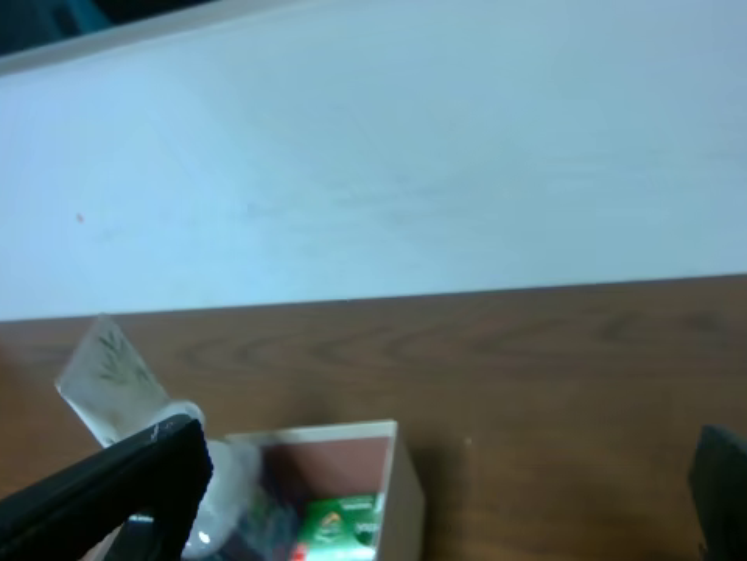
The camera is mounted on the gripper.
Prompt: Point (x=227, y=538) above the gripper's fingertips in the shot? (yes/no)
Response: No.

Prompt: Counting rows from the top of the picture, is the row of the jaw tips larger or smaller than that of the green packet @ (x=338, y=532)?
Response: The row number is smaller for the jaw tips.

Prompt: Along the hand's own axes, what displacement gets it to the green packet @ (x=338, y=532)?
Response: You'd move 7.6 centimeters to the left, 24.6 centimeters down and 18.2 centimeters forward.

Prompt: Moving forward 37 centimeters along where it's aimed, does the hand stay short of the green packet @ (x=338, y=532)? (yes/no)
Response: no

